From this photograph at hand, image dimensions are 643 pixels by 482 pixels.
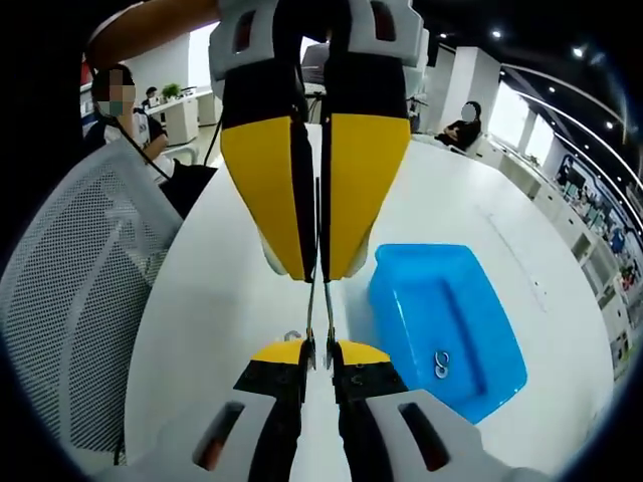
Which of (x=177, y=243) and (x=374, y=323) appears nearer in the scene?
(x=374, y=323)

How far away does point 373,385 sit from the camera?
0.212 feet

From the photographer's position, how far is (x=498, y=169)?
2.037 metres

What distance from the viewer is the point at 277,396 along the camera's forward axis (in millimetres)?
58

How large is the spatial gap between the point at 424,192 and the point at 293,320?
361mm

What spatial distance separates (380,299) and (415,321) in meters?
0.049

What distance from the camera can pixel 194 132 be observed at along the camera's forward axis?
2567 millimetres

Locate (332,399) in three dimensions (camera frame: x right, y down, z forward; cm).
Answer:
(0.6, 11.9, 13.3)

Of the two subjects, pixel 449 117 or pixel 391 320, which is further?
pixel 449 117

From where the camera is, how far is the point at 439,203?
369mm

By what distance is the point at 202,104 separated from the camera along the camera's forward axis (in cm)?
271.5

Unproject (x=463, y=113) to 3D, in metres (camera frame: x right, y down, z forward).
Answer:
(1.510, -1.419, 1.592)

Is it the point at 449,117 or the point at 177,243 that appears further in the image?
the point at 449,117

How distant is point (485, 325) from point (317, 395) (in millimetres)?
173

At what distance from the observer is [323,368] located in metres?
0.151

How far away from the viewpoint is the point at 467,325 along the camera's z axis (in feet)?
0.588

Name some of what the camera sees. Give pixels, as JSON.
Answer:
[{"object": "tweezers", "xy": [328, 303]}]

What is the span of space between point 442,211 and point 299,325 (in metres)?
0.326
